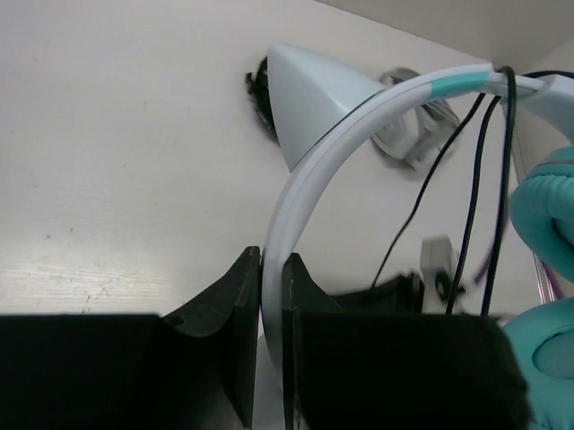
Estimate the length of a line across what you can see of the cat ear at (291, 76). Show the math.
True size ≈ 3.8 cm
Edge pixels: (268, 50), (335, 125)
Size in pixels = √((335 - 268)² + (125 - 50)²) = 101 px
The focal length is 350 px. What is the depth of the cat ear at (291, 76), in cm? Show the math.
Depth = focal length · true size / size in pixels = 350 · 3.8 / 101 = 13.2 cm
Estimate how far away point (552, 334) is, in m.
0.153
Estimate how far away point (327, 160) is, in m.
0.130
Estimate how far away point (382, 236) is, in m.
0.614
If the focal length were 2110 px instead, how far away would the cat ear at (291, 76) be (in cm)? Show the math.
Depth = focal length · true size / size in pixels = 2110 · 3.8 / 101 = 79.4 cm
